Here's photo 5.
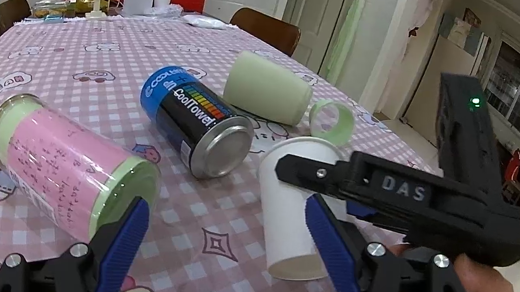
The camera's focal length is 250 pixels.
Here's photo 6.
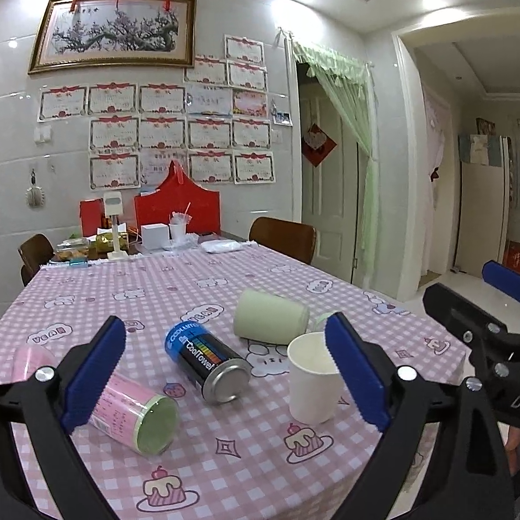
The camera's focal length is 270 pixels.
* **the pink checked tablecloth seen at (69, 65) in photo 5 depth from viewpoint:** 14 inches
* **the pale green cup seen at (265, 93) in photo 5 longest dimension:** 4 inches
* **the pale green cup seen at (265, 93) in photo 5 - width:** 3 inches
